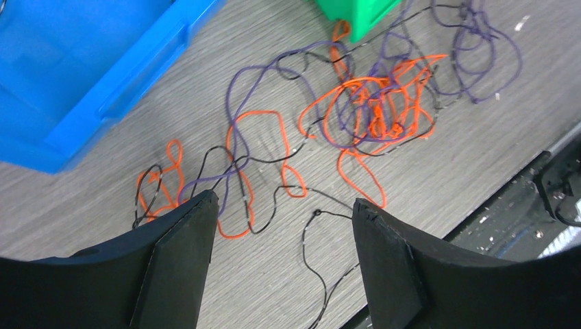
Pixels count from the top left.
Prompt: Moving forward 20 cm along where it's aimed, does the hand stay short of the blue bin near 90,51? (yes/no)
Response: No.

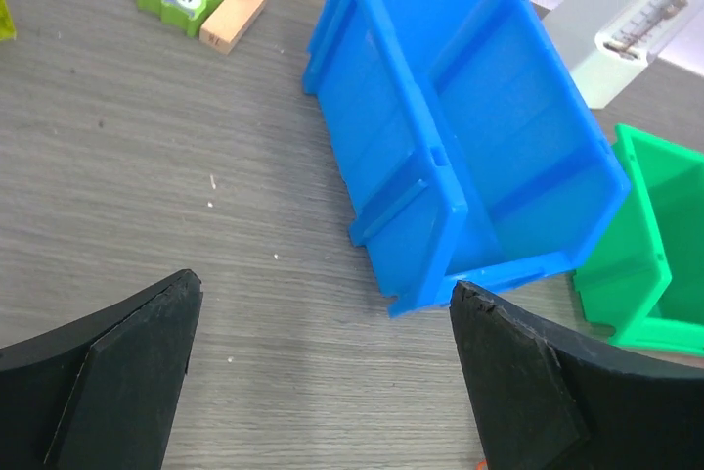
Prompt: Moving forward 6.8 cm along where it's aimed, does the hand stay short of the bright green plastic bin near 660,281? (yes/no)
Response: Yes.

